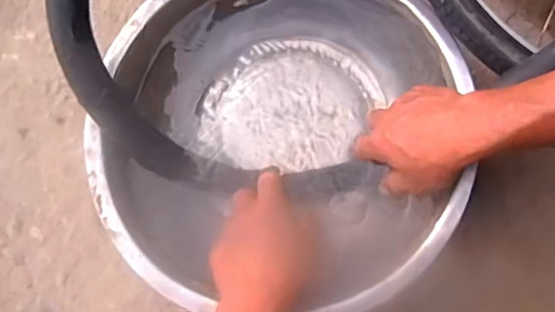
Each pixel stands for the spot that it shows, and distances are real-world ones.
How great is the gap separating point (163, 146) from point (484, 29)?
13.22 inches

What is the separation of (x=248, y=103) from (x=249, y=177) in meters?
0.089

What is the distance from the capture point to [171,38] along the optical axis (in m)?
0.583

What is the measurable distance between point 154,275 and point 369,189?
0.221 meters

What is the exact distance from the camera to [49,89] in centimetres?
68.1

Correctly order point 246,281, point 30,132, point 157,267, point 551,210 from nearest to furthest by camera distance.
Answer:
1. point 246,281
2. point 157,267
3. point 551,210
4. point 30,132

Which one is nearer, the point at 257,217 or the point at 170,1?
the point at 257,217

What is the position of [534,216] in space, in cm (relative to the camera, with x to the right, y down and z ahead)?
(29.8, 7.1, 60.0)

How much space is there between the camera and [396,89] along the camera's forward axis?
1.913ft

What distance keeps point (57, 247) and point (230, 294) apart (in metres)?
0.283

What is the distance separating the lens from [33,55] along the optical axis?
0.691m

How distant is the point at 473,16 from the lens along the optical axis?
0.485 m

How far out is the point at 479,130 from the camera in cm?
40.9

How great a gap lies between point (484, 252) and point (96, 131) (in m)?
0.438

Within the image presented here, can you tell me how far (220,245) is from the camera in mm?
495

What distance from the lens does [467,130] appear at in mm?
418

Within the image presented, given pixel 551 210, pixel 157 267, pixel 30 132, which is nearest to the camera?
pixel 157 267

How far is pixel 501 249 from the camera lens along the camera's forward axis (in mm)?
602

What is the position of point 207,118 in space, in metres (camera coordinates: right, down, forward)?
(-0.076, -0.043, 0.602)

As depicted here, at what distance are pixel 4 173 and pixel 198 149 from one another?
0.795ft

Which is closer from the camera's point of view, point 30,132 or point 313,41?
point 313,41

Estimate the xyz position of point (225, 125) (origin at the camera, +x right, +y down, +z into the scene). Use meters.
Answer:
(-0.056, -0.035, 0.601)

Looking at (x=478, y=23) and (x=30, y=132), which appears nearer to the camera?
(x=478, y=23)
